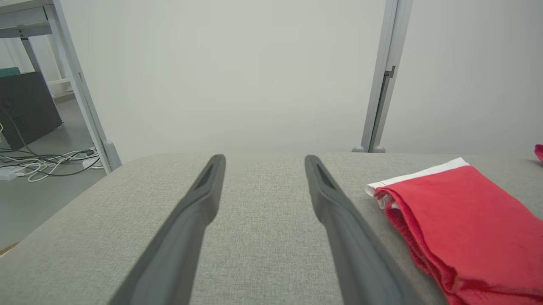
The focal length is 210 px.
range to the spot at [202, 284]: 193 millimeters
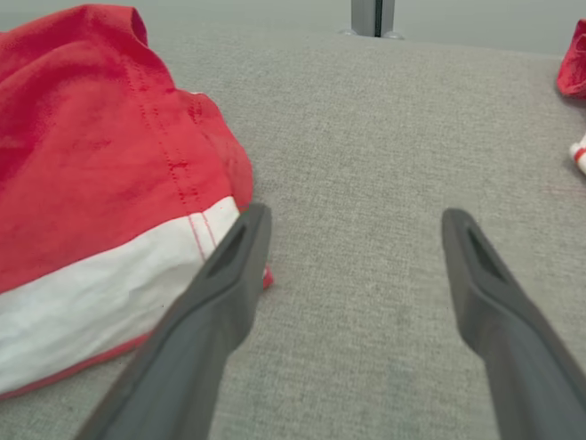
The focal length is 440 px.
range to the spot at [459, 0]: 564 millimeters
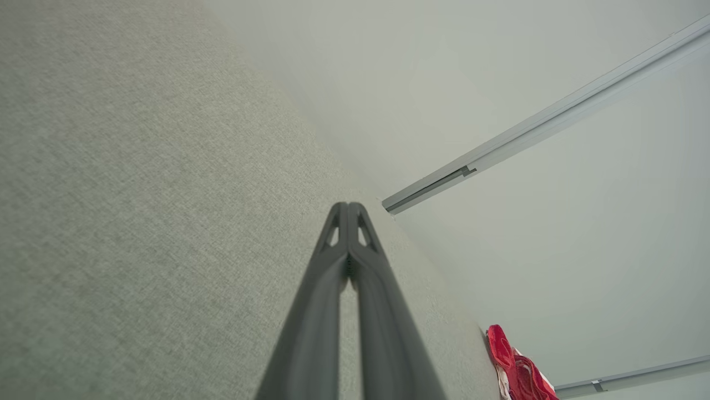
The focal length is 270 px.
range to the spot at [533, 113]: 619 millimeters
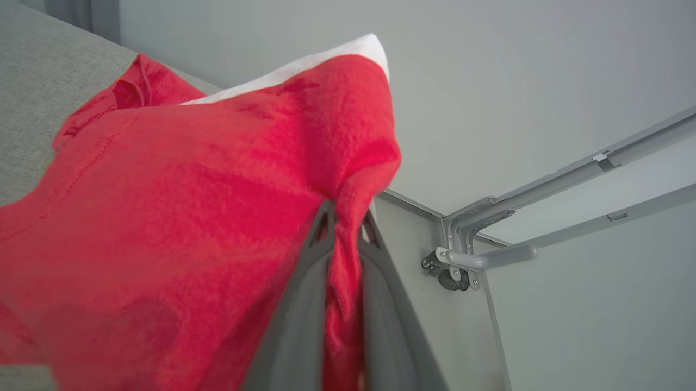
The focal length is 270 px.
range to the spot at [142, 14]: 425 millimeters
